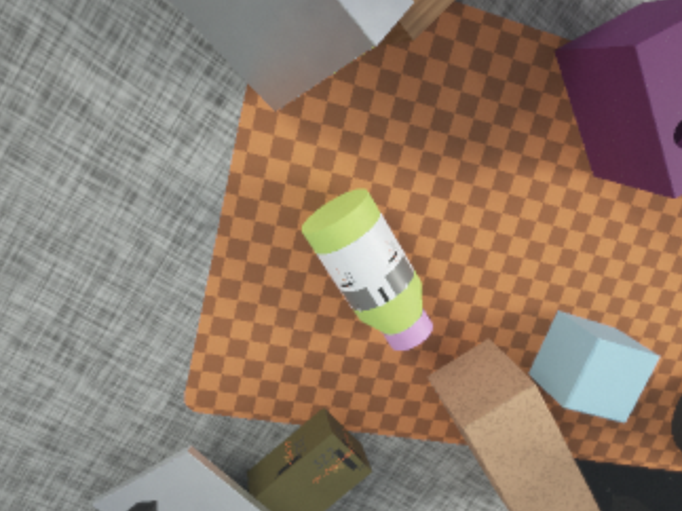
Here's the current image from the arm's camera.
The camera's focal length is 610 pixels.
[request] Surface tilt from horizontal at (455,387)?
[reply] 90°.
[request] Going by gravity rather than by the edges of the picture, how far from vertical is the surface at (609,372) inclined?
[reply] 90°.
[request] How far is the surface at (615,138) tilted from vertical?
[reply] 0°.
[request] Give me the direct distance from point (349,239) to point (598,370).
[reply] 188 millimeters.
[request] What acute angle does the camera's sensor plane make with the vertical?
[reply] 70°.
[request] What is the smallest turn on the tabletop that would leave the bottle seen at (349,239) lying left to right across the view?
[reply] 59°.
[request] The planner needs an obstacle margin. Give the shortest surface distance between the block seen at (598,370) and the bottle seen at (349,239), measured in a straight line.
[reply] 98 millimeters.
